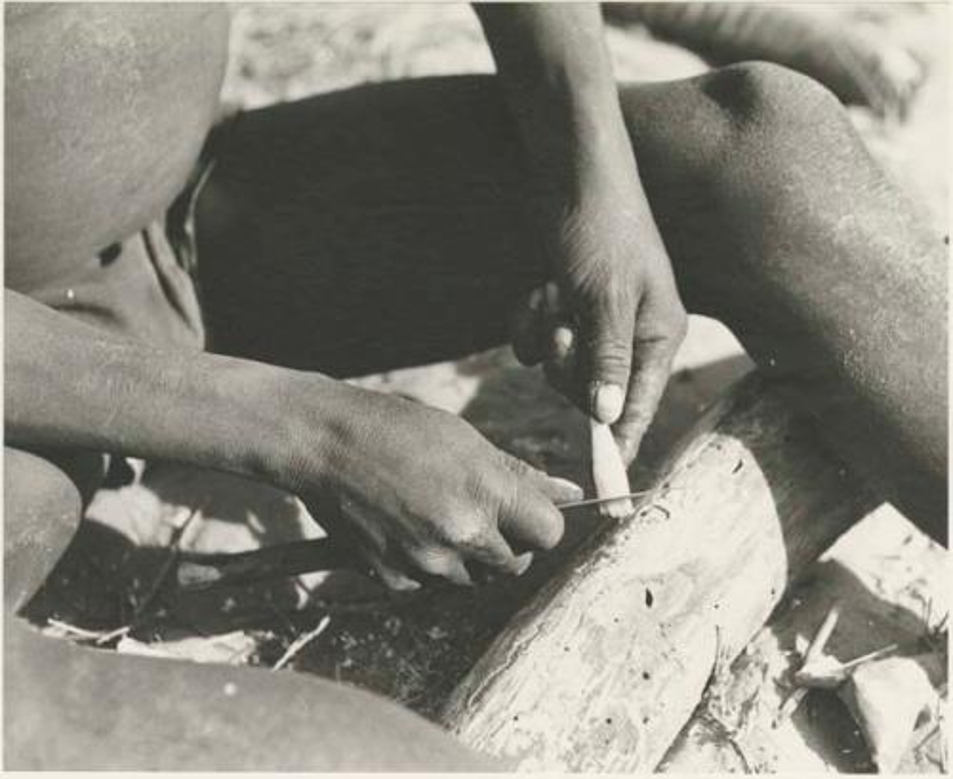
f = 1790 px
[request] depth of the small stick seen at (807, 659)
In cm, please. No need to be exact. Digits only.
[reply] 97
[request] how far is it the small stick seen at (807, 659) to the knife seen at (294, 559)
In cm, please. No need to be exact. Digits only.
[reply] 29
[request] Estimate, in the real 3D scene, the distance from the wooden log seen at (660, 597) to pixel (21, 650). In cm, please. No need to be exact. Digits only.
[reply] 30
[request] I want to know how far the wooden log seen at (660, 597) is from the camera. In cm, please. No need to be exact. Digits only.
[reply] 86
[request] distance pixel (828, 421) and pixel (839, 176)
In cm, please. No need to be exact. Digits only.
[reply] 13
[request] What distance separates the knife seen at (294, 559) from the camera (cm)? No need to be exact. Digits only.
[reply] 90
[request] Looking at this photo, what's the depth of pixel (839, 176) (cm)? No need to be exact. Digits only.
[reply] 89
